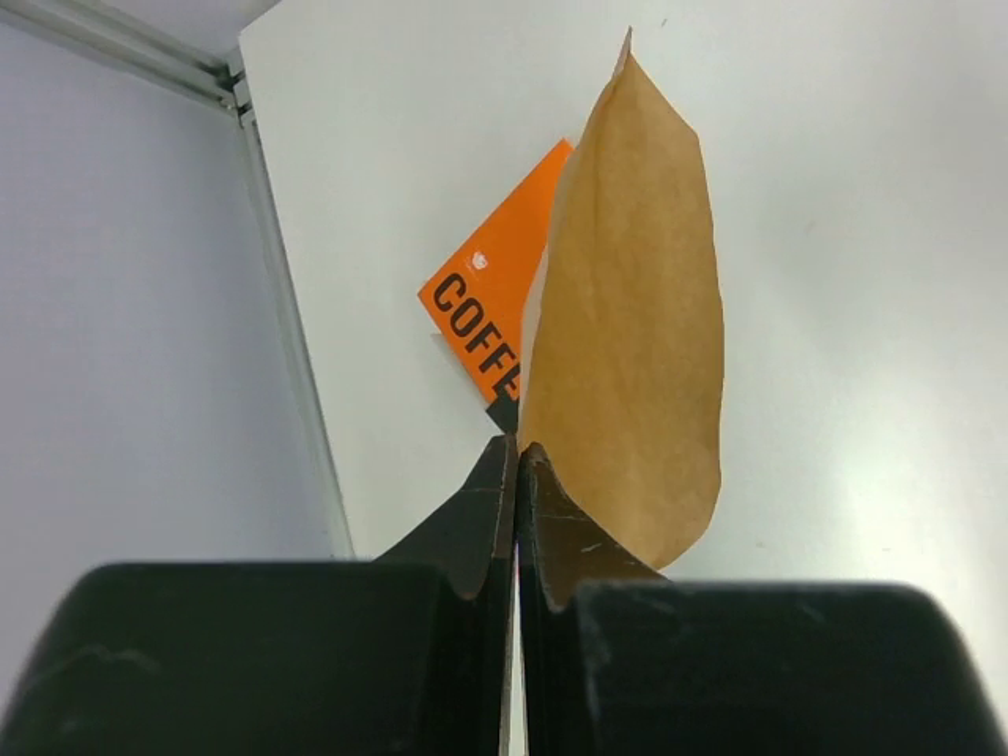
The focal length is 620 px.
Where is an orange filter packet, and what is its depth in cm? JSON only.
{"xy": [489, 307], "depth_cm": 35.5}
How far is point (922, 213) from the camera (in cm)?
30.7
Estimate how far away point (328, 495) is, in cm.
50.6
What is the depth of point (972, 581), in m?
0.302
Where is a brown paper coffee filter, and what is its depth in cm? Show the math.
Location: (630, 347)
Edges: (542, 297), (719, 303)
Size in the image = √((719 - 542)² + (303 - 297)²) = 177 px
Physical size ≈ 4.7 cm
Distance from the camera = focal length · physical size / size in the image = 620 · 4.7 / 177 = 16.5 cm
